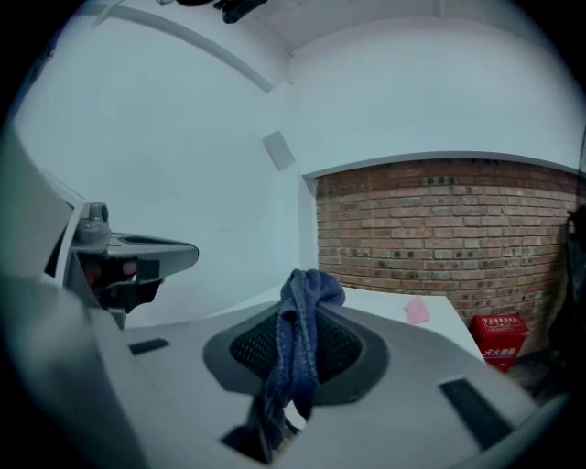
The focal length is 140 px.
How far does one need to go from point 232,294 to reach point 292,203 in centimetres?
60.0

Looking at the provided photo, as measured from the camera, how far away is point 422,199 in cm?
60.7

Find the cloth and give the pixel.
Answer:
(298, 353)

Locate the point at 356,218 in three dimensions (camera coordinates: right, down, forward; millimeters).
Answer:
(360, -98, 825)

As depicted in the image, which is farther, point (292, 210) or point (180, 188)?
point (292, 210)

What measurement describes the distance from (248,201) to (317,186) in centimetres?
51.1

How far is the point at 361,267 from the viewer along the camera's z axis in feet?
2.664

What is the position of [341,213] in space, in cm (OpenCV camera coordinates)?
(27.6, -13.3, 87.9)

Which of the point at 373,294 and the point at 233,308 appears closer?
the point at 233,308

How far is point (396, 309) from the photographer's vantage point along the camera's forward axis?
414 mm

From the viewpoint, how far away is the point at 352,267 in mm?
842

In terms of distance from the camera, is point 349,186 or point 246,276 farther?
point 349,186

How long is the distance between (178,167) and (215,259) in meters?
0.408

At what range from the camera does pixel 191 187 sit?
1.497ft

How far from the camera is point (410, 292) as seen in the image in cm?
64.3

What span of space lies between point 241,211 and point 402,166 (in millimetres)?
940

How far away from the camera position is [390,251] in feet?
2.352

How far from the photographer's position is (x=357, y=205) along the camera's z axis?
2.684ft
